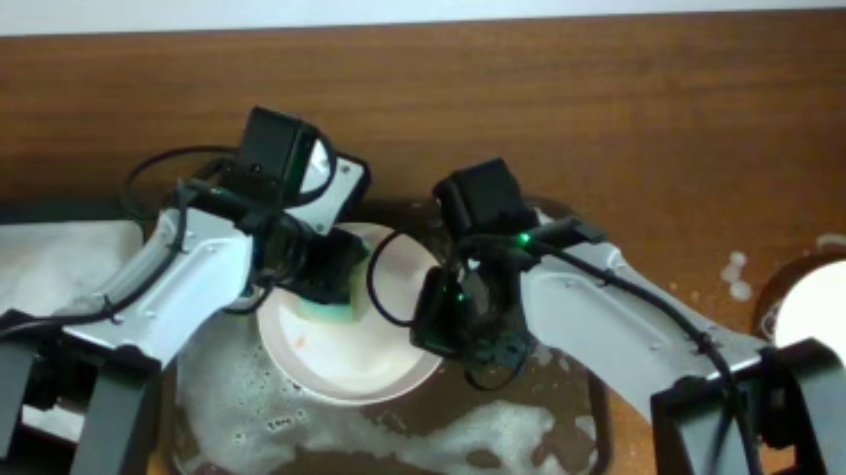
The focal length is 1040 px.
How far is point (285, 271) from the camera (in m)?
0.849
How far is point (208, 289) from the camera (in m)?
0.665
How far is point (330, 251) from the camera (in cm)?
88.1
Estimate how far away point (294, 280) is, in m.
0.880
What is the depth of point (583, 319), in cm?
61.9
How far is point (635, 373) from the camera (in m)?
0.571
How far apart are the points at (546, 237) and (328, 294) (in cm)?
23.7
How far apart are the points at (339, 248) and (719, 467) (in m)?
0.442
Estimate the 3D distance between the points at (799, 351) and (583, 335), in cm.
13.7
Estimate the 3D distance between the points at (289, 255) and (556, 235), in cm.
23.1
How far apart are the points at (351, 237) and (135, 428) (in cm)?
37.8
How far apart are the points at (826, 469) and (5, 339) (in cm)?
41.6
